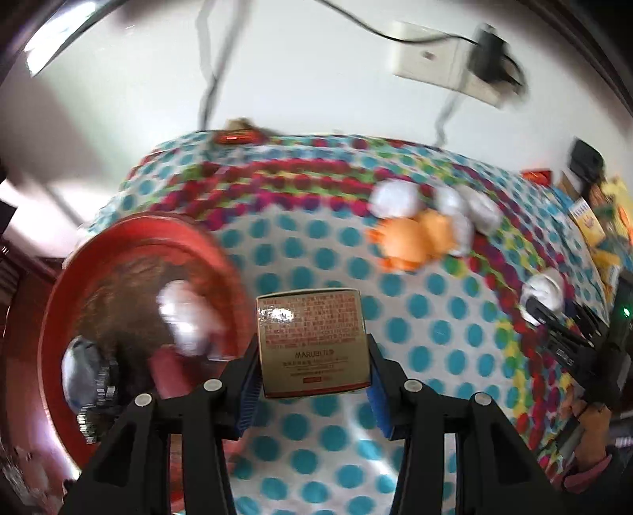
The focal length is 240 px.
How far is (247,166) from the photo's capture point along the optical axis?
306mm

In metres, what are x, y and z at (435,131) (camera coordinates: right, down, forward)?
(0.195, -0.225, 0.301)

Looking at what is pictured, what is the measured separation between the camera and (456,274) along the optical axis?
0.231 m

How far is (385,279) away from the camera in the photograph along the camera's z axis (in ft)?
0.757

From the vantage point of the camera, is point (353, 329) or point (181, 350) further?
point (181, 350)

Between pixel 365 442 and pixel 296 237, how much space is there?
0.203m

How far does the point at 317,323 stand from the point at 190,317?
130mm

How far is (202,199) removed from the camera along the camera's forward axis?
11.13 inches

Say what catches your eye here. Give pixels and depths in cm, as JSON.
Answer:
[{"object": "small gold box", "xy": [312, 340], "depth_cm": 9.3}, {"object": "red basin", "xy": [130, 245], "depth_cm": 25.2}, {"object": "dotted table", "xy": [434, 328], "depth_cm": 20.8}]

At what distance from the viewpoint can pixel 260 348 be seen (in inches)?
3.60

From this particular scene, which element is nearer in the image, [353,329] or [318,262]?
[353,329]

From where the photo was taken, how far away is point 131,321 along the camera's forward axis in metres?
0.212

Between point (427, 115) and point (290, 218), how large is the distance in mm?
265

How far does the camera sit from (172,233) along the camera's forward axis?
0.797 ft

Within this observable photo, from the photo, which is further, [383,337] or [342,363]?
[383,337]

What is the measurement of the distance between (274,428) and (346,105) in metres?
0.400

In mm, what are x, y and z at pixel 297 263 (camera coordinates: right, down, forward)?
(-14, -10, 230)

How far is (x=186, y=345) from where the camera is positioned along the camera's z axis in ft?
0.572
